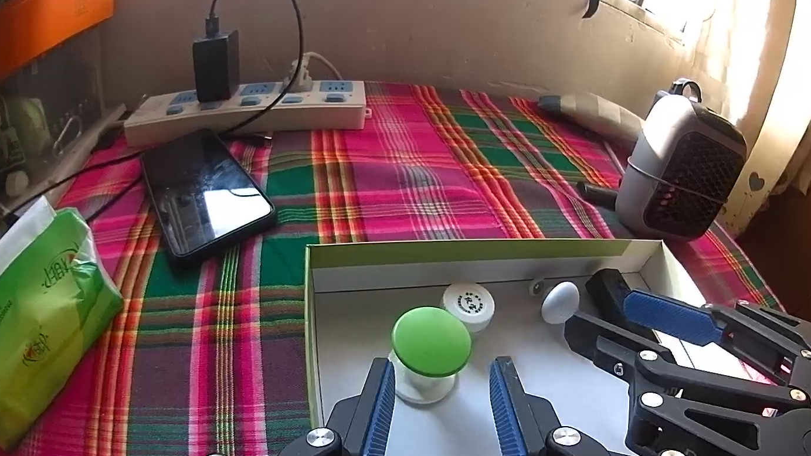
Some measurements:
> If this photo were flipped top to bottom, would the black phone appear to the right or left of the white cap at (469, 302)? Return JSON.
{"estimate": "left"}
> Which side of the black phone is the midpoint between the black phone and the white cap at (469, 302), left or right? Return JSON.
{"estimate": "right"}
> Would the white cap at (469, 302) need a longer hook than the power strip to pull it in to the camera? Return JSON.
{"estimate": "no"}
